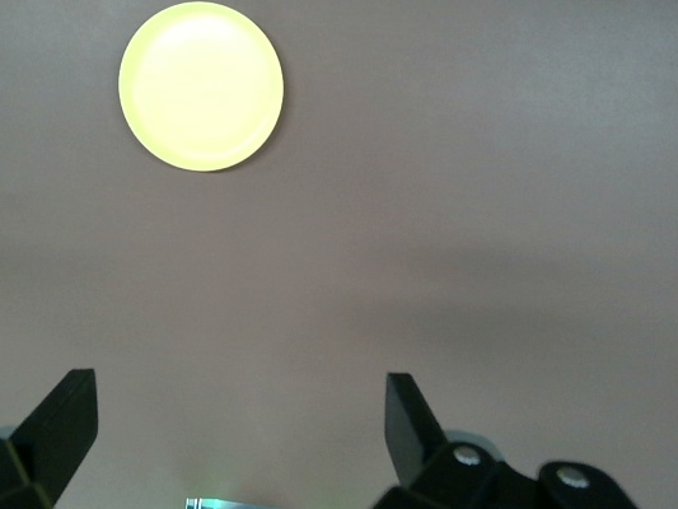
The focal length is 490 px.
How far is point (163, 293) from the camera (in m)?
0.62
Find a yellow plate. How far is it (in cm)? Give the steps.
Location: (201, 85)
Opposite edges: (201, 1), (201, 171)
Span in pixels = 171 - 1 = 170 px
Actual span ≈ 18.8 cm
Distance from the camera = focal length · actual span / span in pixels = 490 · 18.8 / 170 = 54.2 cm
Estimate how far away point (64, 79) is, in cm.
57.5
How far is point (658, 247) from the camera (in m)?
0.58
